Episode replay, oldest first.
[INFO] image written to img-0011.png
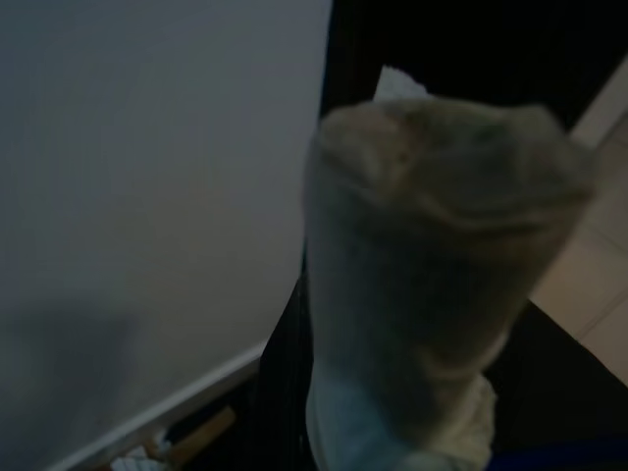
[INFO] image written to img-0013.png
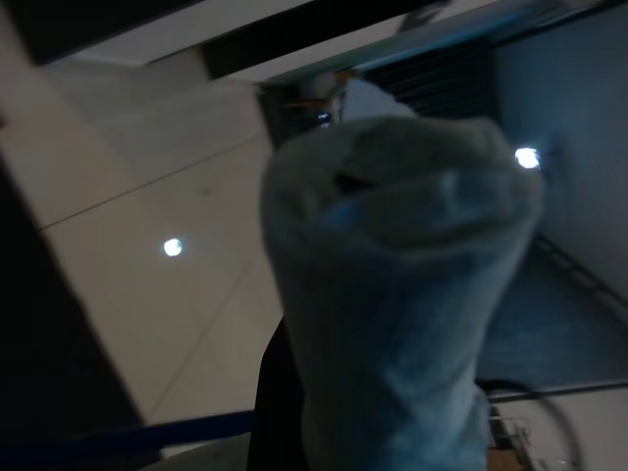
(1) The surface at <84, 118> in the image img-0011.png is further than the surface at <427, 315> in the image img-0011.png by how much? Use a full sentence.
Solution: The depth offset of the surface at <84, 118> in the image img-0011.png relative to the surface at <427, 315> in the image img-0011.png is 21.5 centimetres.
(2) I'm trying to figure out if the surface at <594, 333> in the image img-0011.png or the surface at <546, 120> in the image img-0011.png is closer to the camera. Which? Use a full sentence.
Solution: Between the surface at <594, 333> in the image img-0011.png and the surface at <546, 120> in the image img-0011.png, the one closer to the camera is the surface at <546, 120> in the image img-0011.png.
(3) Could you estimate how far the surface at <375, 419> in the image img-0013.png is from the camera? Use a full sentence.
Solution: The z-distance from the camera to the surface at <375, 419> in the image img-0013.png is 9.8 centimetres.
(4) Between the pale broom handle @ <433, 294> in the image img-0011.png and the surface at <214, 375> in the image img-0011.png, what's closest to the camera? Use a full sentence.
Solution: Of the pale broom handle @ <433, 294> in the image img-0011.png and the surface at <214, 375> in the image img-0011.png, the camera is closer to the pale broom handle @ <433, 294> in the image img-0011.png.
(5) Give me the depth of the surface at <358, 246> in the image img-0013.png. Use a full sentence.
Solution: Along the camera's viewing axis, the surface at <358, 246> in the image img-0013.png is 9.0 centimetres out.
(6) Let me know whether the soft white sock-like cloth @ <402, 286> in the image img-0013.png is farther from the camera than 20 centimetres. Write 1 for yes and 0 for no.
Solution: 0
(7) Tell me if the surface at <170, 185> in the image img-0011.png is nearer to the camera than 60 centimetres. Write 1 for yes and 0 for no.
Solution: 1
